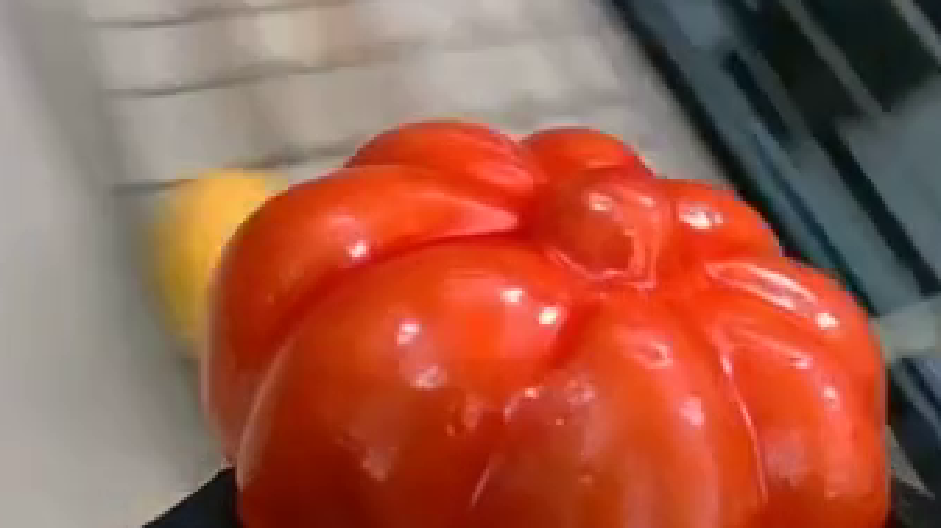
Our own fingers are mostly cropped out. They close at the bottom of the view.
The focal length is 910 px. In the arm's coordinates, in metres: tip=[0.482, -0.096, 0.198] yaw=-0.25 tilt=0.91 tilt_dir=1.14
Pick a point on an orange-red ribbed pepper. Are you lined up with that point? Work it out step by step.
Orange-red ribbed pepper: at (551, 437)
Spot straight below the gripper: (573, 517)
Offset right in the picture ≈ -0.012 m
Offset up in the picture ≈ -0.005 m (as if seen from straight overhead; perspective puts the point's pixel above the landing spot)
Picture right, in the arm's axes = (cos(yaw), sin(yaw)) = (cos(-0.25), sin(-0.25)) = (0.969, -0.247)
Picture up, in the arm's axes = (-sin(yaw), cos(yaw)) = (0.247, 0.969)
Move = offset right · picture right + offset up · picture up = -0.012 · (0.969, -0.247) + (-0.005) · (0.247, 0.969) = (-0.013, -0.002) m
Target = tip + move = (0.482, -0.096) + (-0.013, -0.002) = (0.469, -0.098) m
Distance to move = √((-0.013)² + (-0.002)²) = 0.013 m
Lined up (within 0.02 m)? 0.013 < 0.02, so yes
